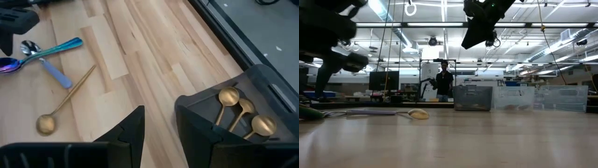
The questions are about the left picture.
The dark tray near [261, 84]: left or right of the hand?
right
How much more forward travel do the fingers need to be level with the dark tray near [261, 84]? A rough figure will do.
17 centimeters
